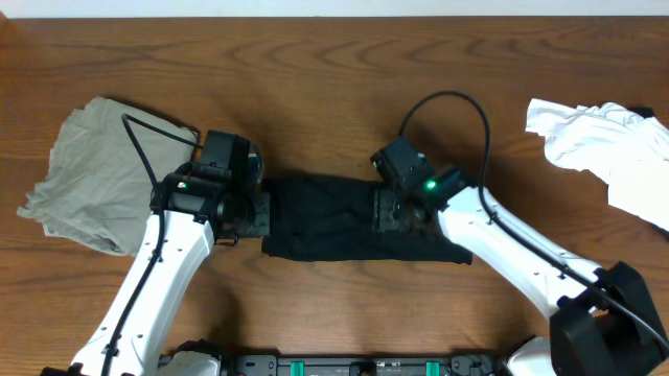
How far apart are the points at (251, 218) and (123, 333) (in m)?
0.286
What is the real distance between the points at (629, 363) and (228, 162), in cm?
47.7
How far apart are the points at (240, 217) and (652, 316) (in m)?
0.480
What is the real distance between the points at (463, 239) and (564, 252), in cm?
11.5
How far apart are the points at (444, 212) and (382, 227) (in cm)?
20.6
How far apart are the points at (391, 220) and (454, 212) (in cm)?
21.4
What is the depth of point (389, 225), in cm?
75.9
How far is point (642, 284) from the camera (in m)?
0.427
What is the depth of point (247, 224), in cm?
68.6
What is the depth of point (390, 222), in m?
0.759
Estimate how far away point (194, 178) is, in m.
0.551
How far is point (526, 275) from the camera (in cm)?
47.5
